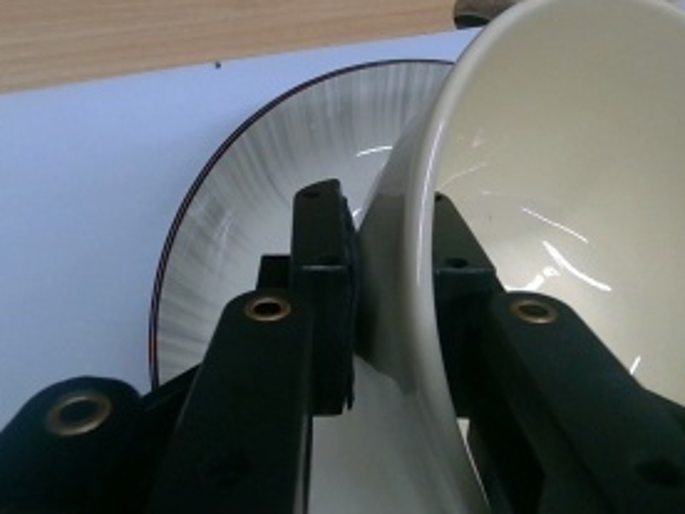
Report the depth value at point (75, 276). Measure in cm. 15.5 centimetres
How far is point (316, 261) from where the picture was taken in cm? 8.3 centimetres
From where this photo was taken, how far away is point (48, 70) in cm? 20.1 centimetres
